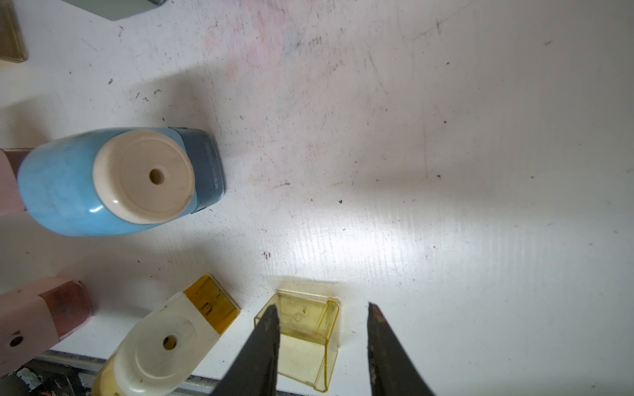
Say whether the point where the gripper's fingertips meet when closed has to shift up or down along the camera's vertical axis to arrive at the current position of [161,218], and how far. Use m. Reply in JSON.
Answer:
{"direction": "up", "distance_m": 0.039}

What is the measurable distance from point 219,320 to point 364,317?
4.67 inches

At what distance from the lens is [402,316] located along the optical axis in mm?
165

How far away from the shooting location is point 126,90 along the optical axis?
18.3 cm

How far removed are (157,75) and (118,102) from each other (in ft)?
0.161

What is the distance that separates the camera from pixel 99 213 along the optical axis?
0.357ft

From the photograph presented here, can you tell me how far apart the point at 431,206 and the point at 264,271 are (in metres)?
0.137

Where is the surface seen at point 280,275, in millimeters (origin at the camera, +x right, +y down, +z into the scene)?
(-33, 62, 184)

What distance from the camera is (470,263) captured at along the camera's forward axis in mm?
146

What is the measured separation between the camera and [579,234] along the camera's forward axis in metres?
0.128

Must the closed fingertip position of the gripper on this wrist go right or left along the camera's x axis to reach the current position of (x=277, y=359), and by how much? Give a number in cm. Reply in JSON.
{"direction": "left", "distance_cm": 1.9}

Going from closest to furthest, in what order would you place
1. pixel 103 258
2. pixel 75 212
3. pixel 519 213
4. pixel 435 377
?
pixel 75 212 < pixel 519 213 < pixel 435 377 < pixel 103 258

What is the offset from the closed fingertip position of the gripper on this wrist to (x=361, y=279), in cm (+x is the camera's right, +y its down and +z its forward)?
(3.1, 0.8, 7.2)

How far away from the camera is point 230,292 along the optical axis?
201 mm

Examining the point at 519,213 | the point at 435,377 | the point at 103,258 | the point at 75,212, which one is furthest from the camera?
the point at 103,258

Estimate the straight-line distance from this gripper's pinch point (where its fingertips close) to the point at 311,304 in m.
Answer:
0.087

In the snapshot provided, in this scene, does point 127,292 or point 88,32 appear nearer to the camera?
point 88,32

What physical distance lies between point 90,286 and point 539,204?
0.416 meters

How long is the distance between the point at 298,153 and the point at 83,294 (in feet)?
1.014

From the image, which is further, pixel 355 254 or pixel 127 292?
pixel 127 292

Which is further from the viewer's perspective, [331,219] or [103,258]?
[103,258]

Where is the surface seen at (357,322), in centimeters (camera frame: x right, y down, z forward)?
(3.0, 9.4, 17.5)

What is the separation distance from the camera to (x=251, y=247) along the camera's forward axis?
0.185 metres

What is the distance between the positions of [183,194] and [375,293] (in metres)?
0.147

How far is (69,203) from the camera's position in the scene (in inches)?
4.24

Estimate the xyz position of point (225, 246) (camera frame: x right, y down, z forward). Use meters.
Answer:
(-0.082, 0.041, 0.192)

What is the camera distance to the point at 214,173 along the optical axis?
0.541 ft
